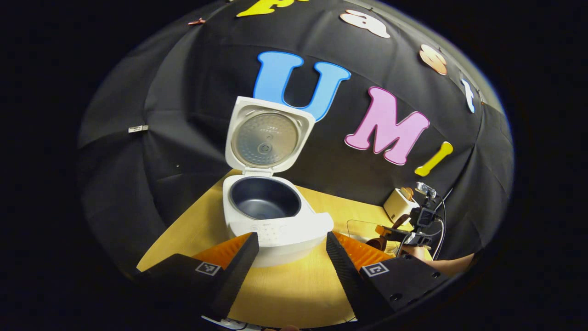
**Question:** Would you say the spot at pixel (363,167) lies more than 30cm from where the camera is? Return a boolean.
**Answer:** true

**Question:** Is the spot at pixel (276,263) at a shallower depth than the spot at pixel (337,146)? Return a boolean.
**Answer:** true

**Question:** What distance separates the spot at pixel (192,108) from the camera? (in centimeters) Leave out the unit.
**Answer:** 48.3

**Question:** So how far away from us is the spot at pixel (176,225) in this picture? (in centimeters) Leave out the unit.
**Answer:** 30.5

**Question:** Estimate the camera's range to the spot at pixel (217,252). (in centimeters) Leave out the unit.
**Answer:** 9.0

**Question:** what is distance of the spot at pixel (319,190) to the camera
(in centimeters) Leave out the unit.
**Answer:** 76.0

